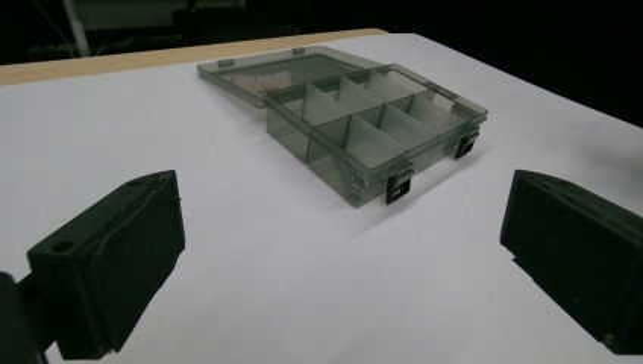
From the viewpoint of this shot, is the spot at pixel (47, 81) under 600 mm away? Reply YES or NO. YES
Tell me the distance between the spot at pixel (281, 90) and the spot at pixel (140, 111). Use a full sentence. The straight-line distance between the spot at pixel (281, 90) and the spot at pixel (140, 111) is 135 mm.
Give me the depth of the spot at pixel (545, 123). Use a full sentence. From where the picture was taken, the spot at pixel (545, 123) is about 450 mm away.
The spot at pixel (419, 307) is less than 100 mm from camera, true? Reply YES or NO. NO
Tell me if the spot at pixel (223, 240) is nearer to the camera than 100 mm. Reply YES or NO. NO
